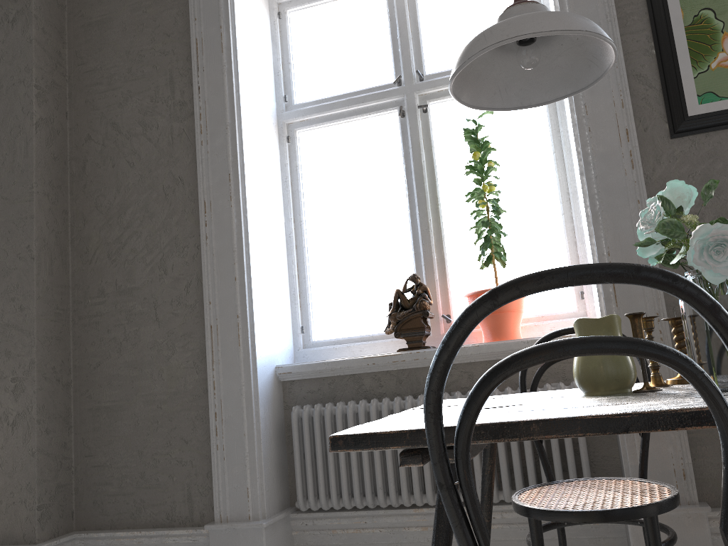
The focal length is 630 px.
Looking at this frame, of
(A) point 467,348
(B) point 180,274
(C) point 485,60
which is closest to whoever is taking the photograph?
(C) point 485,60

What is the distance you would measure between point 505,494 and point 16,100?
2693mm

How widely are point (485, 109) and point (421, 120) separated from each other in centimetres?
135

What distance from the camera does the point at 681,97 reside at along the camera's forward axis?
2223mm

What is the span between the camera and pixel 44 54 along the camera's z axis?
9.53ft

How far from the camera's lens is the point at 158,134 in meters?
2.84

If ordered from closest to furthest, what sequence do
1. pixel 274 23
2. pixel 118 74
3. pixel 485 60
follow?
1. pixel 485 60
2. pixel 118 74
3. pixel 274 23

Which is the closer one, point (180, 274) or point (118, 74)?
point (180, 274)

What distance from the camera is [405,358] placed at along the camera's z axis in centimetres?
255

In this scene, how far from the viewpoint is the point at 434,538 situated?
109 cm

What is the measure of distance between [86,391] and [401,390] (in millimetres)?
1392

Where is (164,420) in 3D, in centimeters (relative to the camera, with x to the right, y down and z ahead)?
(-95, 62, 264)

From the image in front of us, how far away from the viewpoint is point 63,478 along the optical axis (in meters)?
2.68

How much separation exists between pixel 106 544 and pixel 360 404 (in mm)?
1203

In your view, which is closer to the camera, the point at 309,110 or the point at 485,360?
the point at 485,360

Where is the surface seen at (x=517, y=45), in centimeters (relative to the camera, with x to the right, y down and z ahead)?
(30, -55, 152)

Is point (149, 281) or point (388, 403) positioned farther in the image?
point (149, 281)

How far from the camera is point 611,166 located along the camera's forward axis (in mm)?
2243

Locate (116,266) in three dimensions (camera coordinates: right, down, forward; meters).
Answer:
(-1.22, -0.03, 2.81)

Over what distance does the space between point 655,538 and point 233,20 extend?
2.56m

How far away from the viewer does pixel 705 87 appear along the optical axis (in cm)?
221

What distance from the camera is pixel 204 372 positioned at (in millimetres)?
2620

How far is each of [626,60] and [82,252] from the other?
2434mm
